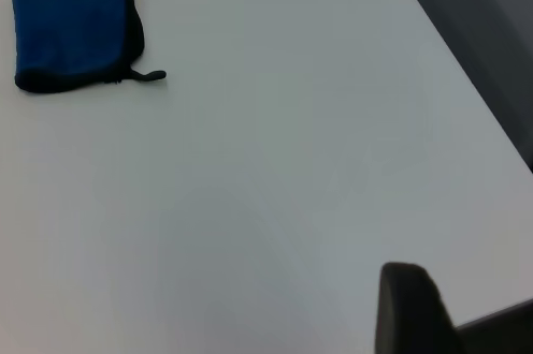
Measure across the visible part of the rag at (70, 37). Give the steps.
True size ≈ 11.1 cm
Edges: (16, 41), (143, 34)
Size in the image = sqrt((143 - 16)^2 + (41 - 34)^2) = 127 px
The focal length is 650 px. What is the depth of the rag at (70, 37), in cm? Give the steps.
Distance from the camera = focal length * true size / size in the image = 650 * 11.1 / 127 = 56.8 cm
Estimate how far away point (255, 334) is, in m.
0.460
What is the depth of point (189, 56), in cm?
59.7
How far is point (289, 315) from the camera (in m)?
0.468
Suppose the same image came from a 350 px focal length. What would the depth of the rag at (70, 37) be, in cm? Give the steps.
Distance from the camera = focal length * true size / size in the image = 350 * 11.1 / 127 = 30.6 cm
